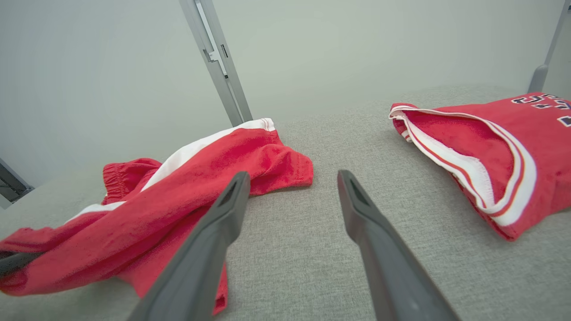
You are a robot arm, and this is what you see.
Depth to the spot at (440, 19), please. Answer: 58.4cm.
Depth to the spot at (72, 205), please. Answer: 34.7cm.
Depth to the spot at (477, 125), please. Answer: 21.4cm.
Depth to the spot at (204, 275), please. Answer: 6.2cm.
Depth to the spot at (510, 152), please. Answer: 17.9cm.
